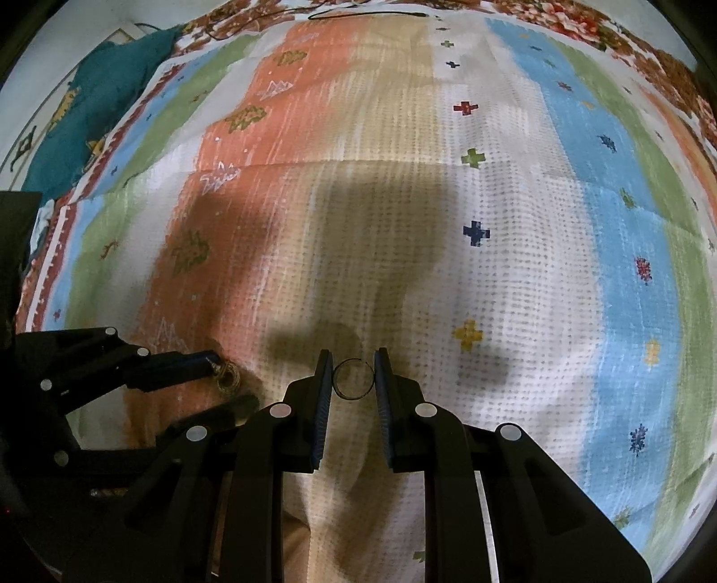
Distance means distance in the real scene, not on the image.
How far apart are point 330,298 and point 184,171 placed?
0.643 feet

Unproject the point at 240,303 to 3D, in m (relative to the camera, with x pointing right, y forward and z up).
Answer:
(-0.069, 0.153, -0.005)

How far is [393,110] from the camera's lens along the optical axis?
0.179 m

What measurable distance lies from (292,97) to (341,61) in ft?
0.287

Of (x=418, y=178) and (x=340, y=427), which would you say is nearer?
(x=340, y=427)

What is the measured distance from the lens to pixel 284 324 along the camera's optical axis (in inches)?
5.74

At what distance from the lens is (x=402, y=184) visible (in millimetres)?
159

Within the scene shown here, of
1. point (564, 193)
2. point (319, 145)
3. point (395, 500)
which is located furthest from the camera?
point (319, 145)

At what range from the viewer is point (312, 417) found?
7.7cm

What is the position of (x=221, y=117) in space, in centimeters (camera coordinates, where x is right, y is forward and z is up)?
(-14.4, 22.2, 18.6)

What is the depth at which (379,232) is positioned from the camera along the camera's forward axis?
15.2 centimetres

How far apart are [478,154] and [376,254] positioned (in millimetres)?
102

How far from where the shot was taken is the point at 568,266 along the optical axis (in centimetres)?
12.5

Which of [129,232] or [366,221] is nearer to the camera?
[366,221]

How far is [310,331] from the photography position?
14.3cm

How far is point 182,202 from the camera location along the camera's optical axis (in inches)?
7.50

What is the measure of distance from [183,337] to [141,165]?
24.7 centimetres
